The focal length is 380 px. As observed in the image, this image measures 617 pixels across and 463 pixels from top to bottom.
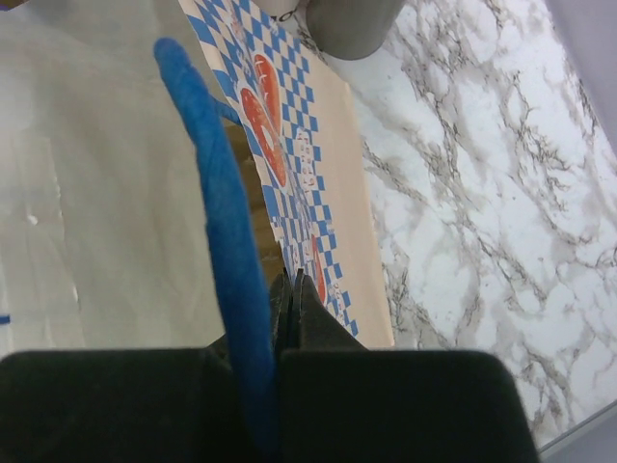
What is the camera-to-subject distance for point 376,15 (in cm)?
39.0

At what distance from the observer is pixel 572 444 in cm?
51.1

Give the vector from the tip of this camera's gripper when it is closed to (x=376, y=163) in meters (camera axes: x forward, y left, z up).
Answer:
(0.328, -0.088, 0.108)

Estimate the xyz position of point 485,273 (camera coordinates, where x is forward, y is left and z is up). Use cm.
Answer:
(49.2, -22.8, -5.2)

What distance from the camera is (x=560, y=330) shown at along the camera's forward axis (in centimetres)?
50.4

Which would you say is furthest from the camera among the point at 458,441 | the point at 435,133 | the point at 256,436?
the point at 435,133

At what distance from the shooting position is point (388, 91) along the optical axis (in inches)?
18.98

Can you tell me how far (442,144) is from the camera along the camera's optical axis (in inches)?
19.28

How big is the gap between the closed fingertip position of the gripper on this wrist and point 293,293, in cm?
2.8

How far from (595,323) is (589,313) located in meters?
0.017

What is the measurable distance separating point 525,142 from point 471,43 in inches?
5.90

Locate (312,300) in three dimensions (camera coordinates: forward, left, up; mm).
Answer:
(113, -1, -20)

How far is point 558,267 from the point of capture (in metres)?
0.506

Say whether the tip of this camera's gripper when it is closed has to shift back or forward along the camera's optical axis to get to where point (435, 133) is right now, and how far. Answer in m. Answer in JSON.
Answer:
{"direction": "forward", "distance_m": 0.340}

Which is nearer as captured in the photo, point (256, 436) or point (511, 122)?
point (256, 436)

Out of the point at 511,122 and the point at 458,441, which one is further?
the point at 511,122

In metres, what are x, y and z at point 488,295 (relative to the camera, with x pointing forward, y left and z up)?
(0.492, -0.232, -0.081)

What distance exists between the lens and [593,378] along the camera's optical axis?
0.509 m

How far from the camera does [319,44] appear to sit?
468 mm

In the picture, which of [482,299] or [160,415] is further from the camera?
[482,299]

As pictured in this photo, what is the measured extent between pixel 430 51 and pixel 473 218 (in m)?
0.225

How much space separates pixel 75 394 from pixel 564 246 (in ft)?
1.968

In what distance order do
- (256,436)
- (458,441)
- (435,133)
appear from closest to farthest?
(458,441)
(256,436)
(435,133)

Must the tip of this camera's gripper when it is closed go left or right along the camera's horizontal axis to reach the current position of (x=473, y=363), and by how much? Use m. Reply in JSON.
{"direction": "right", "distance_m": 0.021}

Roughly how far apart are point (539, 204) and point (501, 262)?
96 mm

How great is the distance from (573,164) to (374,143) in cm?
28.3

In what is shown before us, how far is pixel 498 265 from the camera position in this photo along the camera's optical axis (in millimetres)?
495
